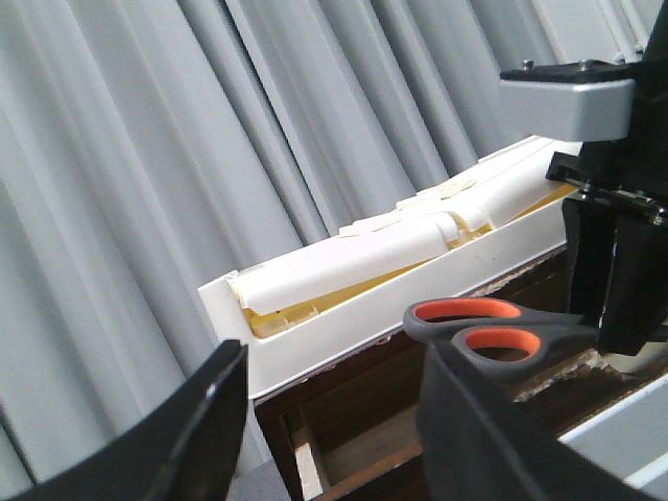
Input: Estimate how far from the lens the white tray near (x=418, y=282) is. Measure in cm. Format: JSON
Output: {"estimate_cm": 31.6}
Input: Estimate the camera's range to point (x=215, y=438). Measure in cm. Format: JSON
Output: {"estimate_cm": 8.6}
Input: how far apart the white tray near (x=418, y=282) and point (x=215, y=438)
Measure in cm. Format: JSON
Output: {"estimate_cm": 24.1}
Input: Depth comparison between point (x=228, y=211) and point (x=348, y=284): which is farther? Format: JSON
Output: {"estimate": "point (x=228, y=211)"}
